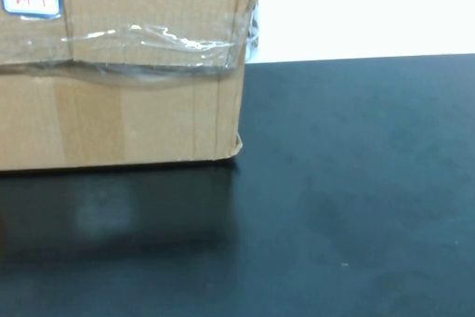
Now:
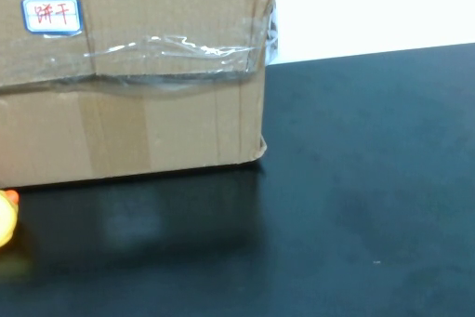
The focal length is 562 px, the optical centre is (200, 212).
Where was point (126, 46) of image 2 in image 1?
[106, 33]
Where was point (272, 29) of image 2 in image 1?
[254, 26]
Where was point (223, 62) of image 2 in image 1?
[203, 56]
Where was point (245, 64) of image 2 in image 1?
[225, 60]
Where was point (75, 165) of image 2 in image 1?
[48, 152]
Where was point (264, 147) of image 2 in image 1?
[240, 145]
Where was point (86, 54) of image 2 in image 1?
[64, 38]
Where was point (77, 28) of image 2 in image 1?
[56, 11]
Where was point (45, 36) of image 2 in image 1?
[22, 18]
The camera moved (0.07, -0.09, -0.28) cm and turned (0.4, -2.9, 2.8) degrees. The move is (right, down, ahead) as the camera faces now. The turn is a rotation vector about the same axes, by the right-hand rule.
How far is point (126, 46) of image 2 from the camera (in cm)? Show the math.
In image 1: (106, 33)
Lens distortion: small
Without the rotation = (106, 33) rotated by (-0.4, 2.9, -2.8) degrees = (127, 43)
Parallax in y = 43 − 46 = -3 px, too small to triangulate
Depth by eye ≈ 40.3 cm
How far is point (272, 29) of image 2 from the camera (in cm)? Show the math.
In image 1: (254, 26)
Lens distortion: small
Without the rotation = (254, 26) rotated by (-0.4, 2.9, -2.8) degrees = (274, 26)
Parallax in y = 26 − 29 = -3 px, too small to triangulate
Depth by eye ≈ 42.0 cm
